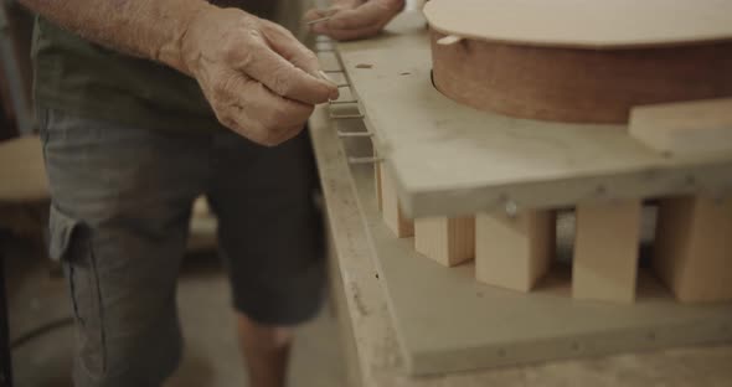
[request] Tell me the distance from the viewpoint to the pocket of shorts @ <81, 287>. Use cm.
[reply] 122.5 cm
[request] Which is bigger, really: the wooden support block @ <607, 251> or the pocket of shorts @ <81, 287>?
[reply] The pocket of shorts
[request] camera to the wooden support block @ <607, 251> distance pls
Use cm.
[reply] 85.2 cm
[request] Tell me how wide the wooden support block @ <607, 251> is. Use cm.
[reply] 5.4 cm
